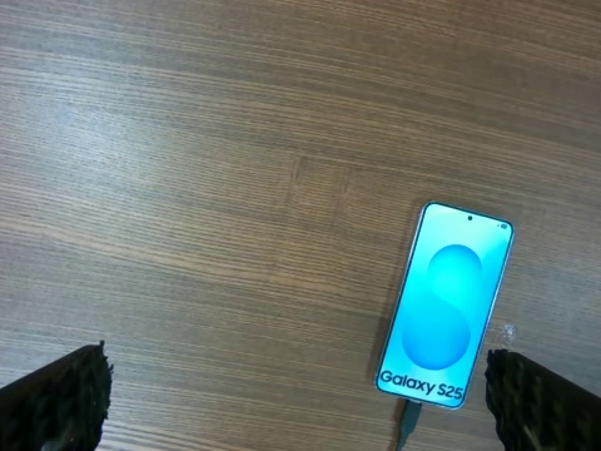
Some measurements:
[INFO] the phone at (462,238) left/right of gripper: right
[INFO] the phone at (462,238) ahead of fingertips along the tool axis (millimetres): 192
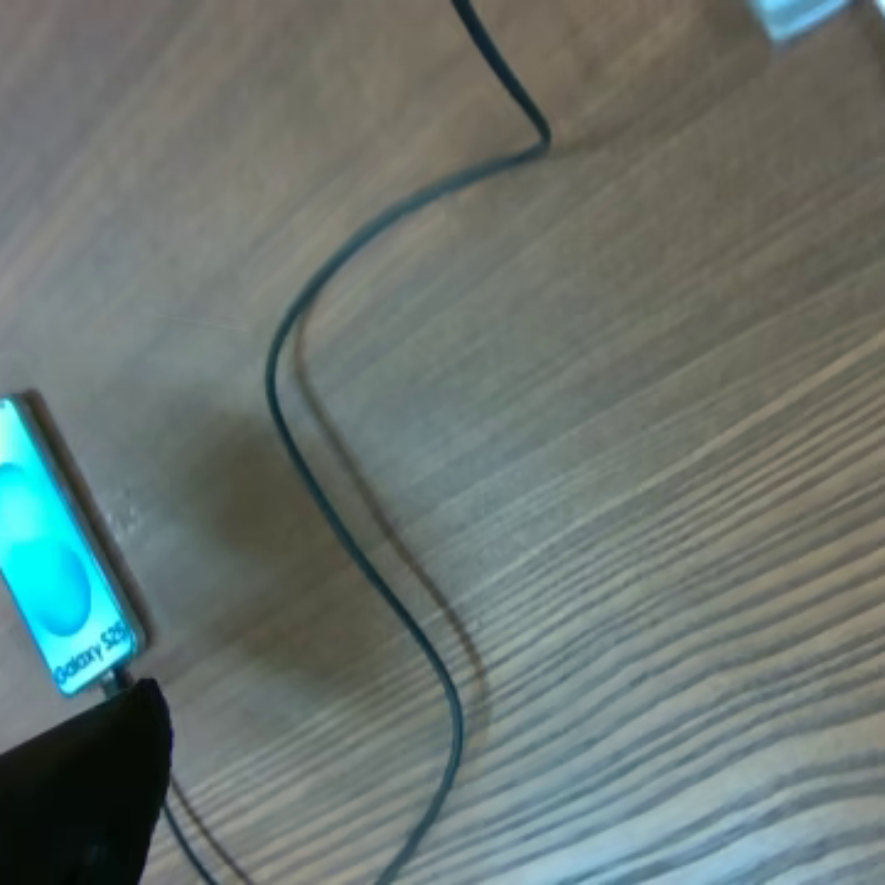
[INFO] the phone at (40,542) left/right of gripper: left
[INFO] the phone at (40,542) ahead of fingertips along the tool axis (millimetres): 265
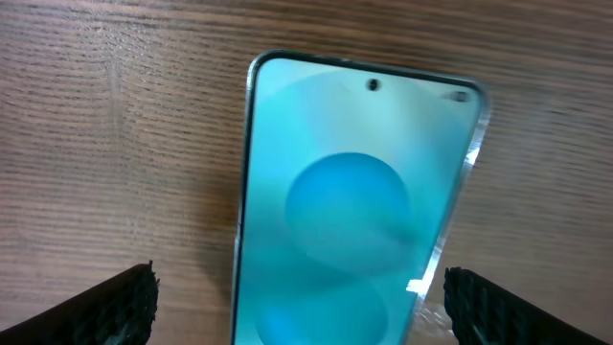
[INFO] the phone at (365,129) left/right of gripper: right
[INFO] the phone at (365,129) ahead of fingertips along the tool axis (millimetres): 21
